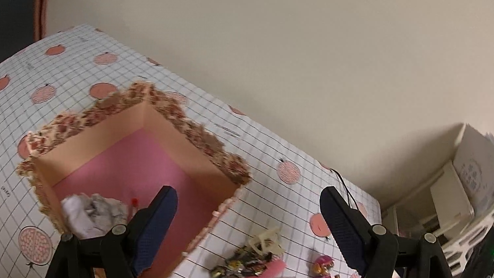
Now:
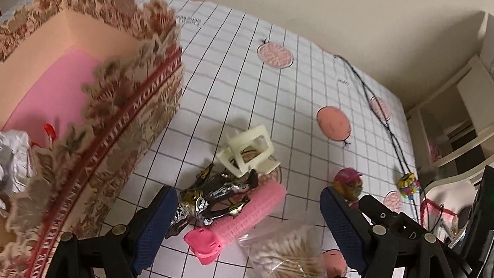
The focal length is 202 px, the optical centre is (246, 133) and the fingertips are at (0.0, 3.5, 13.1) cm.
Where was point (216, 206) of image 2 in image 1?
[247, 270]
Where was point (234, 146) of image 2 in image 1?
[260, 237]
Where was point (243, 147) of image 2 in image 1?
[266, 238]
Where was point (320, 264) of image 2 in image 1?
out of view
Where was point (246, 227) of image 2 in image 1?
out of view
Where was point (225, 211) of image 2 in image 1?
[252, 273]
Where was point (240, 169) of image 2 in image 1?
[262, 250]
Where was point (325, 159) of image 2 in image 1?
[311, 249]
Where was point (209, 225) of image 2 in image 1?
out of view
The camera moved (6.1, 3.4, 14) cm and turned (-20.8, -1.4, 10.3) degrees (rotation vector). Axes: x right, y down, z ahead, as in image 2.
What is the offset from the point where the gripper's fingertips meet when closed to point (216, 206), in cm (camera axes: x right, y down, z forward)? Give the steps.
Same point in image 1: (247, 270)
Lens distortion: too large to triangulate
Depth by eye ≈ 16.5 cm
Right of the camera ≈ -2.6 cm
Down from the camera ≈ 6.3 cm
Offset = (right, down, depth) − fingertips = (-2.6, 6.3, 16.5) − (0.0, 3.5, 13.1) = (-2.6, 2.8, 3.4) cm
If I closed now, would that point be between the fingertips? no
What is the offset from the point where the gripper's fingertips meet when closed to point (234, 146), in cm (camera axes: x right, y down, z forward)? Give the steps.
Same point in image 1: (260, 237)
Lens distortion: too large to triangulate
Depth by eye ≈ 19.1 cm
Right of the camera = (x − centre x) × depth ÷ focal length = (234 − 246) × 19.1 ÷ 202 = -1.1 cm
Down from the camera = (y − centre y) × depth ÷ focal length = (146 − 133) × 19.1 ÷ 202 = 1.2 cm
Offset = (right, down, depth) − fingertips = (-1.1, 1.2, 19.1) − (0.0, 3.5, 13.1) = (-1.1, -2.3, 6.0) cm
If I closed now, would that point be between the fingertips? no
